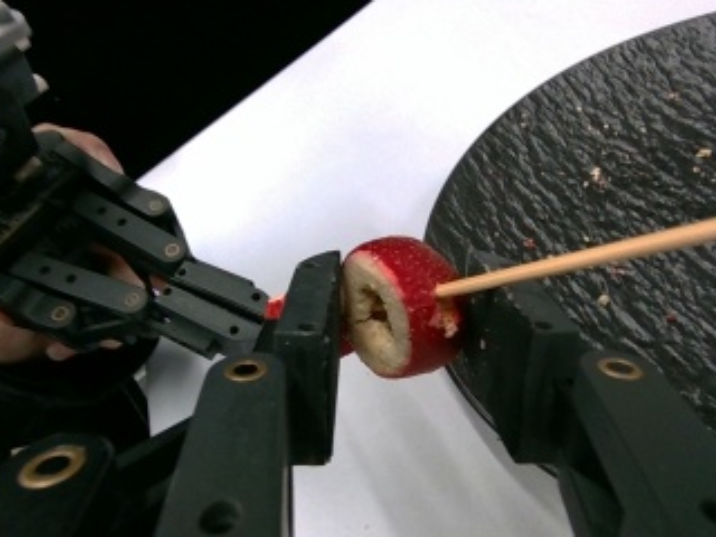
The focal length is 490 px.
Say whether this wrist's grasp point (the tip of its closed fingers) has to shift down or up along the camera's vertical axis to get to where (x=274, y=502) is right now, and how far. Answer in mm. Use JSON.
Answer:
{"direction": "down", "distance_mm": 16}

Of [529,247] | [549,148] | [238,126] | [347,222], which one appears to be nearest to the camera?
[529,247]

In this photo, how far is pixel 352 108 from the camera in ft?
1.204

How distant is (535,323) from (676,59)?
0.193 metres

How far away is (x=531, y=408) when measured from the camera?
76 millimetres

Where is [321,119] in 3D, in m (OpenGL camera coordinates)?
(-0.029, 0.117, -0.382)

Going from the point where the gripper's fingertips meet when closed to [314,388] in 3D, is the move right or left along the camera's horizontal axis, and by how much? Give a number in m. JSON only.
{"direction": "left", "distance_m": 0.018}

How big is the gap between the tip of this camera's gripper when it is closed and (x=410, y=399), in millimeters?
95

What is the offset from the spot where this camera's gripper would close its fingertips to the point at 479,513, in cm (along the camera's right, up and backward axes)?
(2.8, -7.3, -4.4)

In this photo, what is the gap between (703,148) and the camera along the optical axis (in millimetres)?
180

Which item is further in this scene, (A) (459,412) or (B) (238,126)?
(B) (238,126)

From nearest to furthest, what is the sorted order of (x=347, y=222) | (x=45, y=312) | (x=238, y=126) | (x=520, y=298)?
(x=520, y=298), (x=45, y=312), (x=347, y=222), (x=238, y=126)

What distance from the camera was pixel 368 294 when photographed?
10.4 cm

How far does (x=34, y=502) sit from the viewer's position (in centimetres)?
5.0

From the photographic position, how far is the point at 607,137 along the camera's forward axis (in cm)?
20.5

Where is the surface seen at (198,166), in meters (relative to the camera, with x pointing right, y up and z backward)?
(-0.147, 0.094, -0.451)

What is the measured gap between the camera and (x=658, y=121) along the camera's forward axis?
197mm

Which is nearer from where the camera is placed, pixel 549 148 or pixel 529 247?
pixel 529 247

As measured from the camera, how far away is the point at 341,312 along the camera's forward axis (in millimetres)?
105

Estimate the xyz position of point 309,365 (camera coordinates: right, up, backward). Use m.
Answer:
(-0.007, -0.015, -0.075)

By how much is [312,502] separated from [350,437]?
0.028m

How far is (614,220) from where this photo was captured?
0.183 m

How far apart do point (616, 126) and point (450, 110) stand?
116mm

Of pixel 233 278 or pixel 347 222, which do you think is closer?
pixel 233 278

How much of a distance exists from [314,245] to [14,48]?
16.8cm

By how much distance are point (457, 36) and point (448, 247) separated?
0.724ft

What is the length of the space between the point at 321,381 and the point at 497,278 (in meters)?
0.035
